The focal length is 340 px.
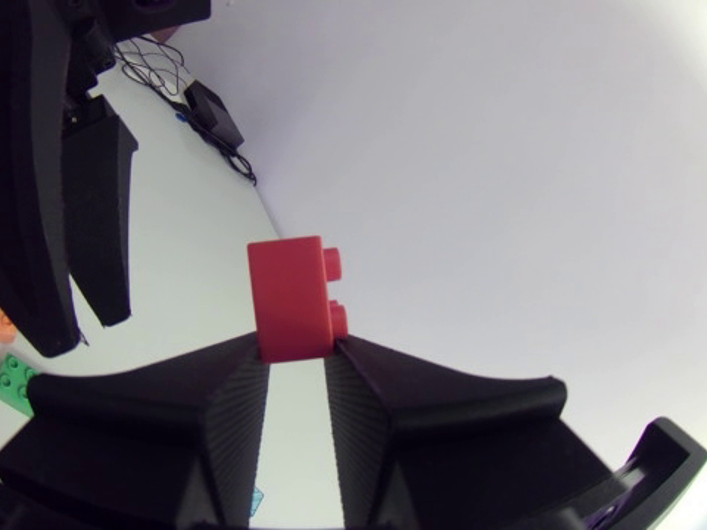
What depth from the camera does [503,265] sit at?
0.592 metres

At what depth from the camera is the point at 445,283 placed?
2.061 feet

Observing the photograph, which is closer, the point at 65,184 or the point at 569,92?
the point at 65,184

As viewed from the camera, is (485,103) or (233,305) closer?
(233,305)

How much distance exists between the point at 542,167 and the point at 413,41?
48.2 cm

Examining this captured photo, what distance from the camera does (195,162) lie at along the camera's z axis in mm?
615

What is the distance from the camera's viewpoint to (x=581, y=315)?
0.514 metres

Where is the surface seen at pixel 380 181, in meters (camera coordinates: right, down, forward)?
(0.062, -0.181, 0.719)

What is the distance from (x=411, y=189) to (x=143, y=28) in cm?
63.7

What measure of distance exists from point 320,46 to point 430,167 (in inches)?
22.44

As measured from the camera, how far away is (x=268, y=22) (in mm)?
1022

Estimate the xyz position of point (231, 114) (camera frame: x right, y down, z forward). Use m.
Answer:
(-0.391, -0.502, 0.978)

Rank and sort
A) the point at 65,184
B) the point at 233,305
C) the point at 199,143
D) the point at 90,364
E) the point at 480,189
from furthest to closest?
the point at 199,143 → the point at 480,189 → the point at 233,305 → the point at 90,364 → the point at 65,184

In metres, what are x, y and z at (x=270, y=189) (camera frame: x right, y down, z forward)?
(-0.214, -0.198, 0.839)

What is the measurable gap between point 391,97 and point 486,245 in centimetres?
42.4

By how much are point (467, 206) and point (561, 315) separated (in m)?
0.283

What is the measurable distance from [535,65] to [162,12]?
822mm

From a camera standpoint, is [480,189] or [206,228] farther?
[480,189]

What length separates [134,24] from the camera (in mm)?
84

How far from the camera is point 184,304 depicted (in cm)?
36.7

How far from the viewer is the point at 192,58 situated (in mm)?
1194

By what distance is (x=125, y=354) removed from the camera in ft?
0.817

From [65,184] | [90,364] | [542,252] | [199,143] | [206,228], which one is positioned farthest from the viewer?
[199,143]
